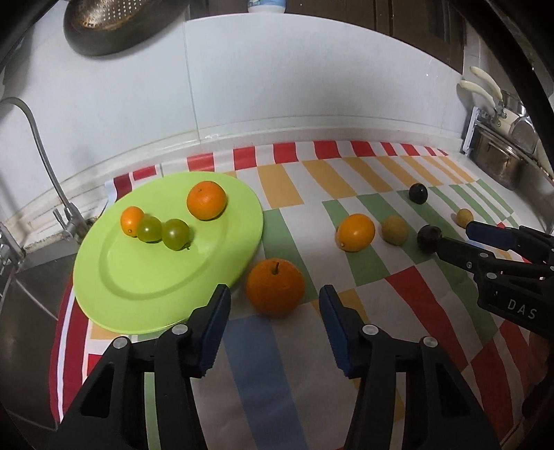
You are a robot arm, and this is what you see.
Q: the depth at the surface at (x=387, y=390)? Round it.
A: Approximately 0.04 meters
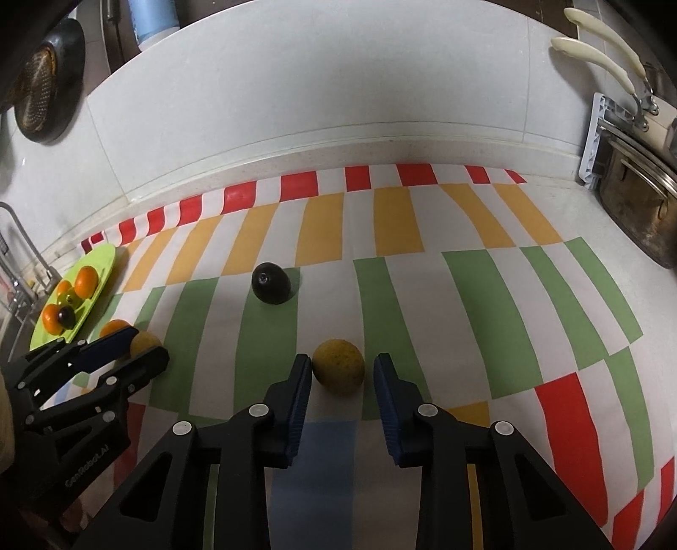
Q: the depth at the surface at (x=339, y=301)? Round it.
A: Approximately 0.17 meters
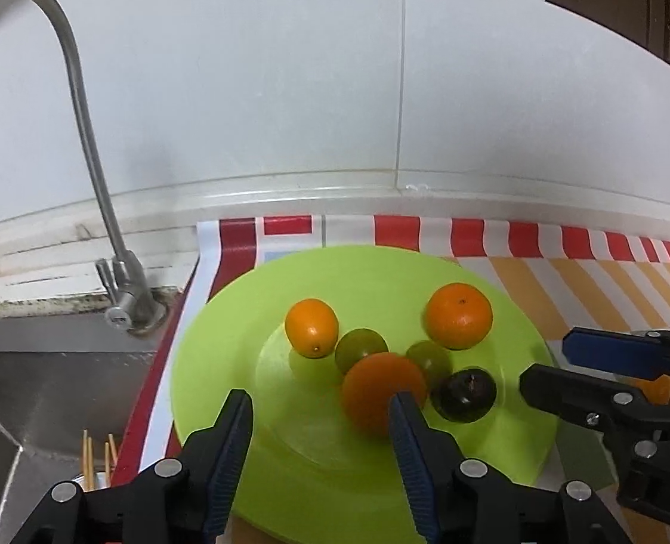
Q: the depth at the surface at (x=295, y=142)? Round it.
A: Approximately 0.30 meters
